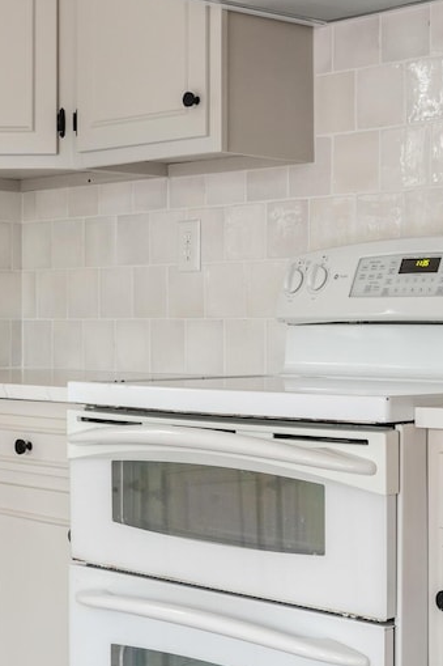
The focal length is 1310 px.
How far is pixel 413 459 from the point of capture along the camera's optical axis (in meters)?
1.91

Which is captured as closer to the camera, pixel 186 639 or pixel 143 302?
pixel 186 639

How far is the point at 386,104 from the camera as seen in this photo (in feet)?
8.86

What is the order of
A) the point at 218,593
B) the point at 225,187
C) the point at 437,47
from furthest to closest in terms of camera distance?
the point at 225,187 > the point at 437,47 > the point at 218,593

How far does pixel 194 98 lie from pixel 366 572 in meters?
1.19

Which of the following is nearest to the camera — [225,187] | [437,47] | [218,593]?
[218,593]

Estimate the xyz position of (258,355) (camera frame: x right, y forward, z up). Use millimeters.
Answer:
(82, 2954, -50)

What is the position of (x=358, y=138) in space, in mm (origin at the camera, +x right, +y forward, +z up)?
(289, 2757, 410)

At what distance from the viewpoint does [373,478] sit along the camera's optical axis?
188 centimetres

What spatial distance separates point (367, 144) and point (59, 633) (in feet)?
3.90

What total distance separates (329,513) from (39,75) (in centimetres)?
153

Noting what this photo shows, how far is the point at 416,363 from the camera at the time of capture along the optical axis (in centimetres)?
247

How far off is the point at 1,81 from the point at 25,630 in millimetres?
1251

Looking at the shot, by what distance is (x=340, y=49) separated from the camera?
2796 mm

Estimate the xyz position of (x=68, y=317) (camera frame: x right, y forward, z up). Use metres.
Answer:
(-0.41, 3.48, 0.04)

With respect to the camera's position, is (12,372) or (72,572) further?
(12,372)

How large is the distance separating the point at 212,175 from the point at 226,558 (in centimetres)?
122

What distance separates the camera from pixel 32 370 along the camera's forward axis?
345cm

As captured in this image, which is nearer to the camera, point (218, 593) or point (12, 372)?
point (218, 593)

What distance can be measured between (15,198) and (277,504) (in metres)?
1.84

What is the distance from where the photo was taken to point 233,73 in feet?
8.91

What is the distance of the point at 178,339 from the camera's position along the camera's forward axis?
3.15 metres

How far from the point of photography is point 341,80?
2.79m
